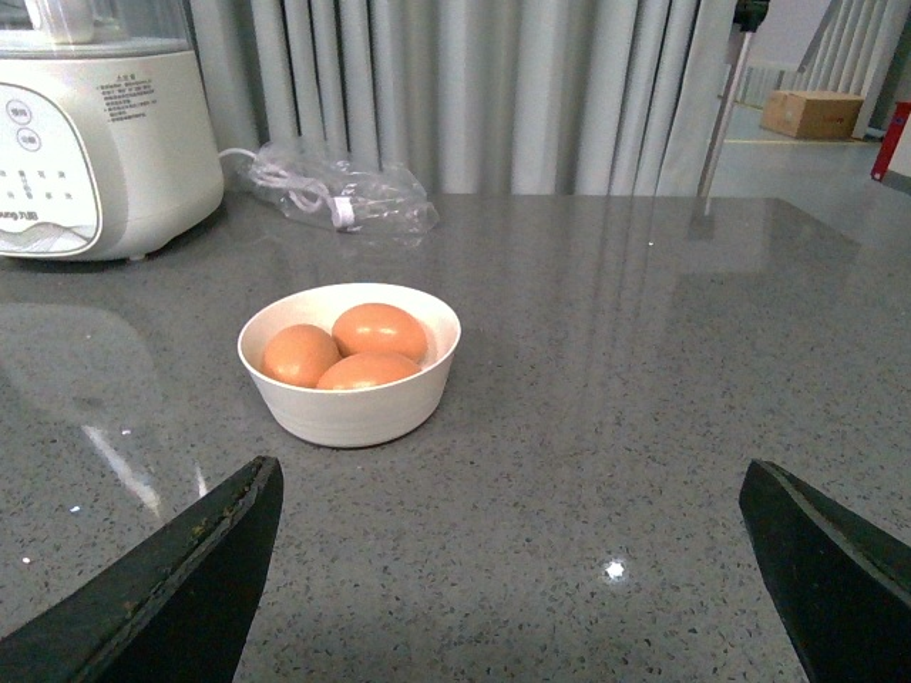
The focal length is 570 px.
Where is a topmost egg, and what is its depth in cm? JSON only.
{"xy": [380, 329], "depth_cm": 33.1}
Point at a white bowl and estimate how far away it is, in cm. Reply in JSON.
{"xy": [350, 410], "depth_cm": 26.9}
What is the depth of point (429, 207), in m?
0.60
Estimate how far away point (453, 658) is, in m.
0.20
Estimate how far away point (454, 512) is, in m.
0.26
